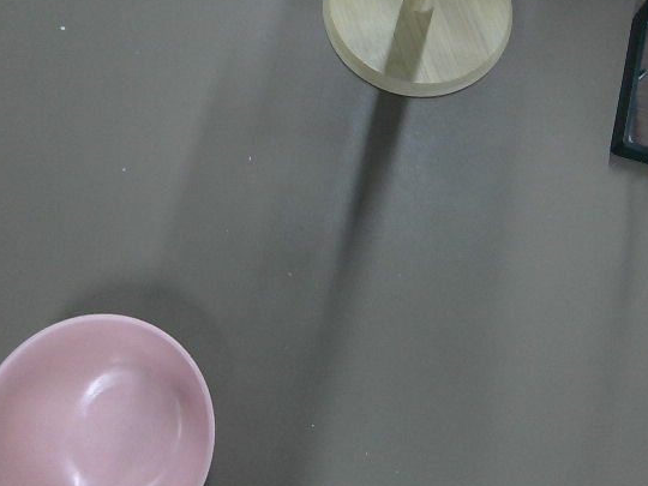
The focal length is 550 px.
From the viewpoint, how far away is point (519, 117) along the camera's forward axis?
16.72 inches

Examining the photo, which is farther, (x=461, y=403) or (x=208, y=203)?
(x=208, y=203)

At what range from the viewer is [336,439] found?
367 mm

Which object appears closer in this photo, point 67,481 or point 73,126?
point 67,481

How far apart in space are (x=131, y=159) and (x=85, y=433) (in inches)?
7.57

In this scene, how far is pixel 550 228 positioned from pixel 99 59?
364mm

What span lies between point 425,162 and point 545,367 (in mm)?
169

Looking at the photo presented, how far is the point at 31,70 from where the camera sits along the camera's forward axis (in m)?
0.426

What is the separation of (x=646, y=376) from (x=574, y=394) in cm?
5.3

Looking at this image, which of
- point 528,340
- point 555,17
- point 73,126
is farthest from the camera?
point 555,17

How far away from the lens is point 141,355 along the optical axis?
0.363 m

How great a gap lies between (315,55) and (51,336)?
274mm

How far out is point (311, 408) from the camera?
0.372 meters

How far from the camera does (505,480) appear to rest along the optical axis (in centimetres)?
36.2

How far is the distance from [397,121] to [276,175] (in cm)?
10.2

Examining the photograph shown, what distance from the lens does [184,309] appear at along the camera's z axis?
0.387 meters

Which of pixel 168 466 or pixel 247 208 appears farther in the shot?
pixel 247 208

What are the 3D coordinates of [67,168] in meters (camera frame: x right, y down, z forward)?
(-0.187, -0.054, 0.408)

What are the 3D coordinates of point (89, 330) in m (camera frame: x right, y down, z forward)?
(-0.144, 0.054, 0.345)

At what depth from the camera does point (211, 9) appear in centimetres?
44.2

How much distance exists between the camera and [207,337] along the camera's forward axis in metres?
0.383

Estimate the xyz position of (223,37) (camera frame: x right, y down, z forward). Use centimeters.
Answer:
(-7.9, -16.1, 43.6)

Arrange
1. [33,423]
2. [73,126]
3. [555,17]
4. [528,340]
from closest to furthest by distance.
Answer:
1. [33,423]
2. [528,340]
3. [73,126]
4. [555,17]
